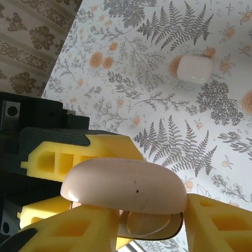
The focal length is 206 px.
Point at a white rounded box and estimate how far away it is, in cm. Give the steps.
Pixel: (194, 67)
Endpoints: (178, 65), (211, 73)
Apparent size = sqrt((211 - 178)^2 + (73 - 65)^2) = 34 px
Physical size: about 5.9 cm
Distance = focal length * physical size / apparent size = 206 * 5.9 / 34 = 35.7 cm
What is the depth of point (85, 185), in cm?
7.8
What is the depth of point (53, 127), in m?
0.148
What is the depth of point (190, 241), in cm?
8.0
